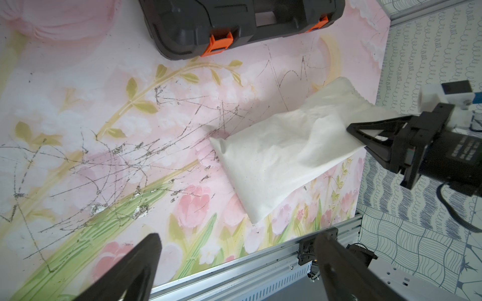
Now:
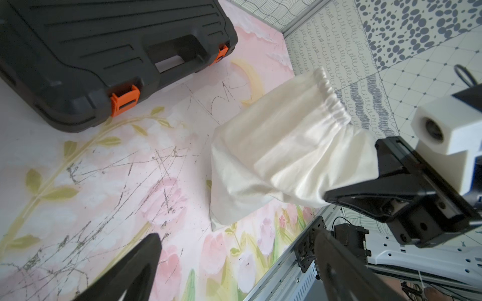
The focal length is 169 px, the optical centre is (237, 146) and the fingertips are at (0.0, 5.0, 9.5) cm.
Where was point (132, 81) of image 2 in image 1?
[231, 28]
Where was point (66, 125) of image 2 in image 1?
[169, 51]
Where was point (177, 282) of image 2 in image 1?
[203, 216]
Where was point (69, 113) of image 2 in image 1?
[175, 41]
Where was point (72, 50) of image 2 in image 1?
out of view
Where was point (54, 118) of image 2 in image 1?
[163, 42]
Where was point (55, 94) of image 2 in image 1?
[172, 20]
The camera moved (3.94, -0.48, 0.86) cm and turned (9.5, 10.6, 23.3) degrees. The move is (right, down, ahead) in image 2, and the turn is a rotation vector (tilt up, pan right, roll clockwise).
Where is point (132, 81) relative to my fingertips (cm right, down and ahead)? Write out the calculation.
Match in image 1: (231, 28)
Lens distortion: small, but non-square pixels can throw off triangulation
Estimated depth ~ 21.5 cm
Right of the camera ~ -13.5 cm
Down from the camera ~ -7.7 cm
From the fingertips = (right, down, depth) - fingertips = (-13.5, -7.7, 21.5) - (0.0, 5.0, 9.5) = (-13.5, -12.7, 12.0) cm
Would the fingertips close on that exact spot? no
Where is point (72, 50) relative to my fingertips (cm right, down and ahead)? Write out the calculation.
Match in image 1: out of view, so can't triangulate
Estimated depth ~ 17.6 cm
Right of the camera ~ -17.3 cm
Down from the camera ~ -9.4 cm
From the fingertips = (right, down, depth) - fingertips = (-17.3, -9.4, 17.6) - (0.0, 5.0, 9.5) = (-17.3, -14.4, 8.1) cm
Would the fingertips close on that exact spot? no
